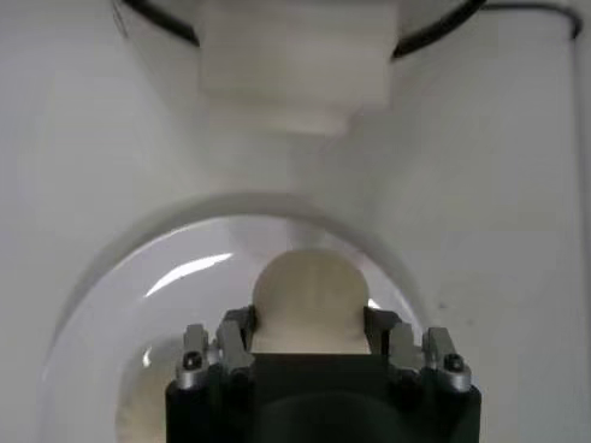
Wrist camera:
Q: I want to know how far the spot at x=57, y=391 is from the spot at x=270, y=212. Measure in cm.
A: 23.9 centimetres
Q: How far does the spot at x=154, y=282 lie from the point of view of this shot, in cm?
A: 34.4 centimetres
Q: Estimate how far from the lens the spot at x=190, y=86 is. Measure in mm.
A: 377 millimetres
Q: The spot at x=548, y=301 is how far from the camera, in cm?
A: 41.3 centimetres
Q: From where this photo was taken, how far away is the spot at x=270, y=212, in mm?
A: 376 millimetres
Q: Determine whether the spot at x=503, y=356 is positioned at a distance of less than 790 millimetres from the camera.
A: yes
